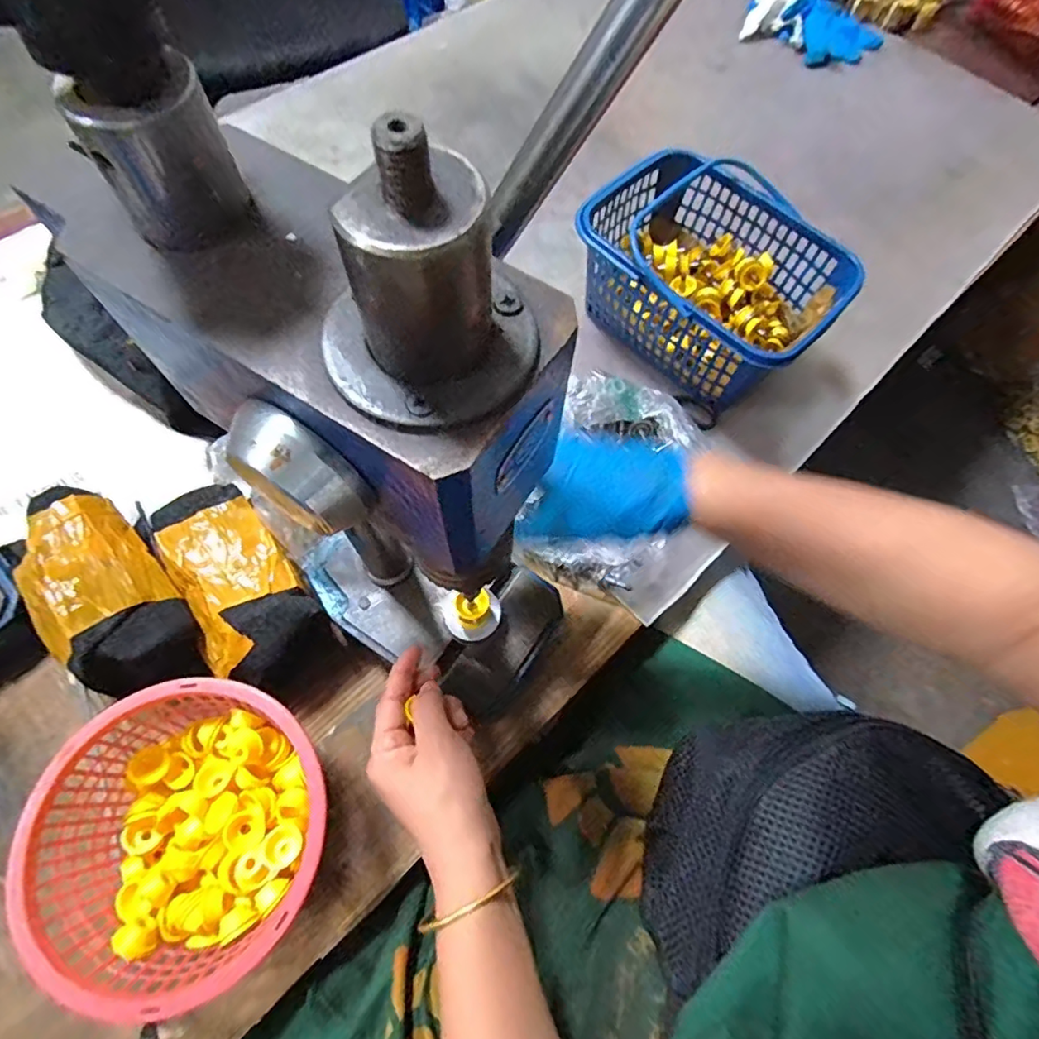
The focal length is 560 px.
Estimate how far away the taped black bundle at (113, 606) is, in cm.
41.6
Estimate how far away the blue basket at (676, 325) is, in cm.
56.7
